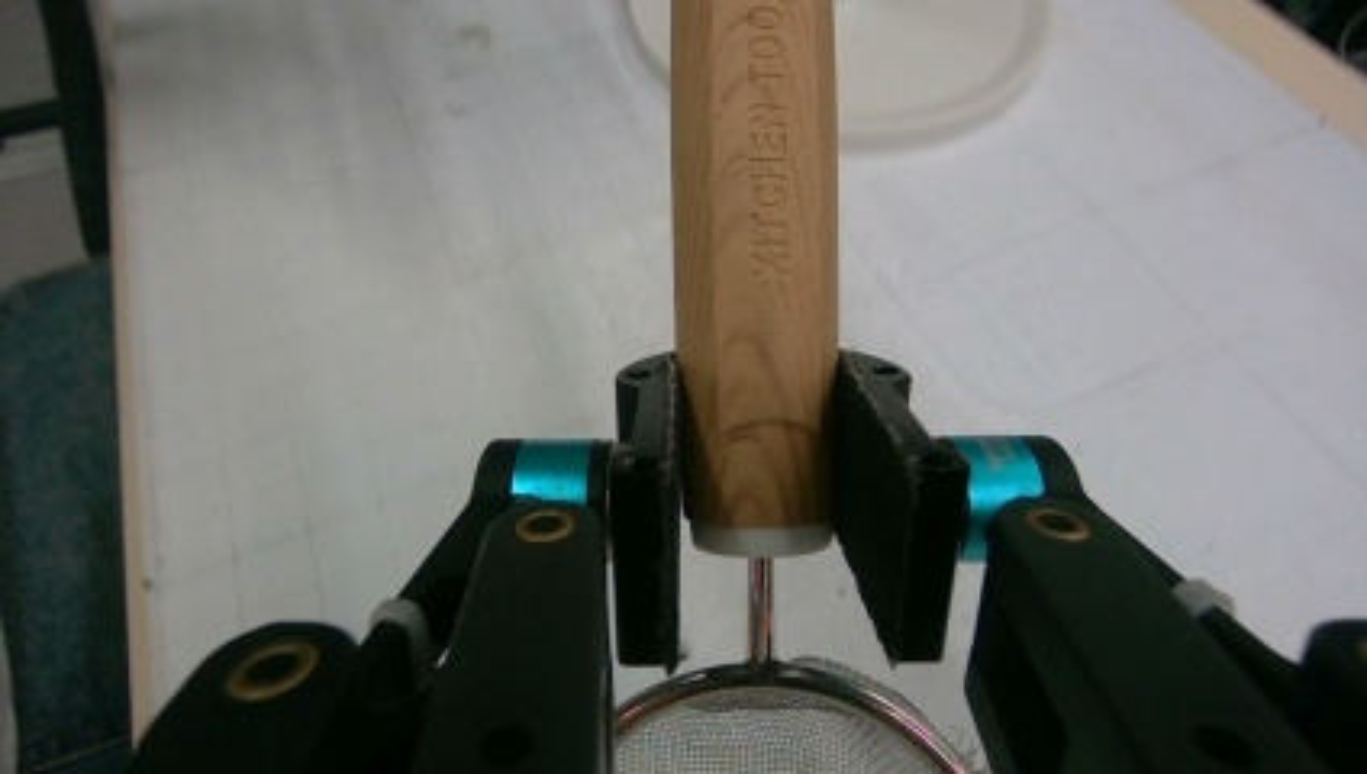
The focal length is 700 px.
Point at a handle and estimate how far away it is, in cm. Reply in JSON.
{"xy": [752, 56], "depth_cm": 9.5}
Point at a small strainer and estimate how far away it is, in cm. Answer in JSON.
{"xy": [765, 717], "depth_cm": 9.5}
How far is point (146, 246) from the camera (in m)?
0.282
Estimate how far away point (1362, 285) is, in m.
0.269
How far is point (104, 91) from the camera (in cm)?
32.8
